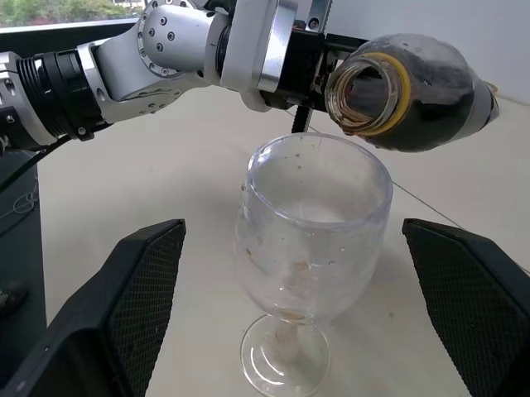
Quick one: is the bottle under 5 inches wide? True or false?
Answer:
True.
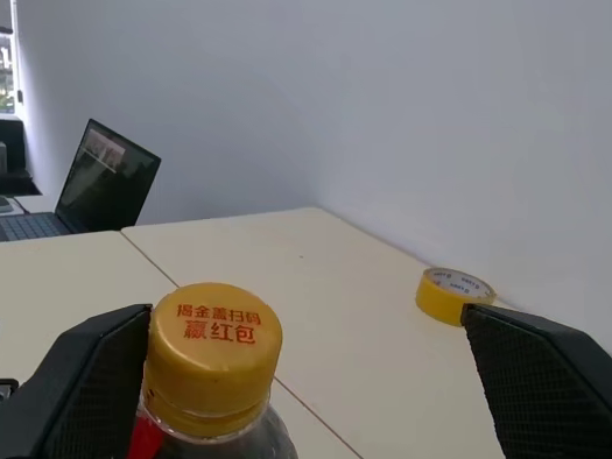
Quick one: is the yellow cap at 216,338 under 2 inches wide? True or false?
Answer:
True.
